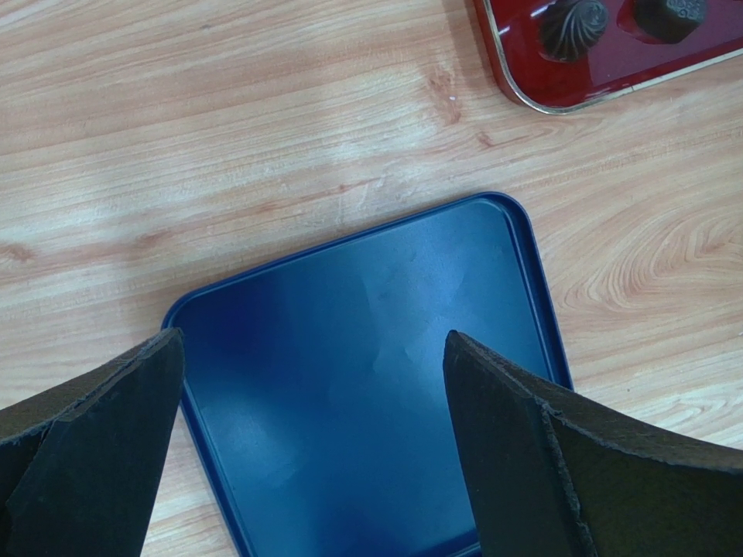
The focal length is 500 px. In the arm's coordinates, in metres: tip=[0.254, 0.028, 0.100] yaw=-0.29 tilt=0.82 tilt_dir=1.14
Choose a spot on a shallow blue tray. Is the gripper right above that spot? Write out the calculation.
Shallow blue tray: at (313, 403)
Where the gripper would land: (287, 309)
Error right in the picture ≈ 0.013 m
Error up in the picture ≈ -0.047 m
Picture right, in the arm's axes = (cos(yaw), sin(yaw)) = (cos(-0.29), sin(-0.29)) = (0.958, -0.286)
Picture up, in the arm's axes = (-sin(yaw), cos(yaw)) = (0.286, 0.958)
Move = error right * picture right + error up * picture up = 0.013 * (0.958, -0.286) + (-0.047) * (0.286, 0.958) = (-0.001, -0.049) m
Target = tip + move = (0.254, 0.028) + (-0.001, -0.049) = (0.253, -0.021) m
Distance to move = sqrt((-0.001)^2 + (-0.049)^2) = 0.049 m
Lined up (within 0.02 m)? 0.049 >= 0.02, so no
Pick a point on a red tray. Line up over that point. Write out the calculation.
Red tray: at (627, 64)
Where the gripper would land: (287, 309)
Error right in the picture ≈ 0.174 m
Error up in the picture ≈ 0.125 m
Picture right, in the arm's axes = (cos(yaw), sin(yaw)) = (cos(-0.29), sin(-0.29)) = (0.958, -0.286)
Picture up, in the arm's axes = (-sin(yaw), cos(yaw)) = (0.286, 0.958)
Move = error right * picture right + error up * picture up = 0.174 * (0.958, -0.286) + 0.125 * (0.286, 0.958) = (0.202, 0.070) m
Target = tip + move = (0.254, 0.028) + (0.202, 0.070) = (0.456, 0.098) m
Distance to move = sqrt(0.202^2 + 0.070^2) = 0.214 m
Lined up before moving (within 0.02 m)? 0.214 >= 0.02, so no
